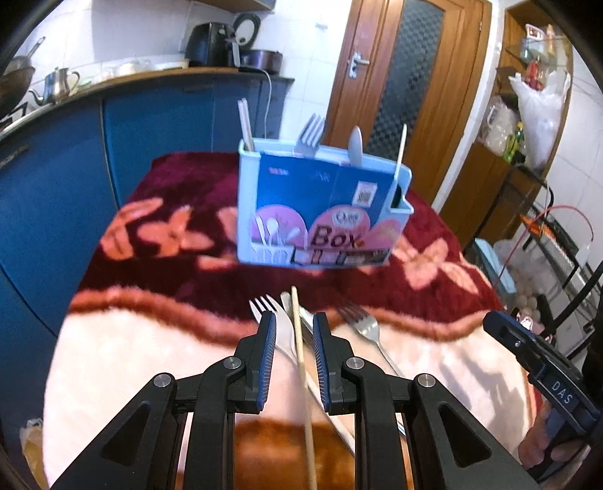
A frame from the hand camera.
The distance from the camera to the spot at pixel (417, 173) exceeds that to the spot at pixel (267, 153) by 114.9 cm.
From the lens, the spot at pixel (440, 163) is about 121.7 cm away.
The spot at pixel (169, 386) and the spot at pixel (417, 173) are 163.2 cm apart.
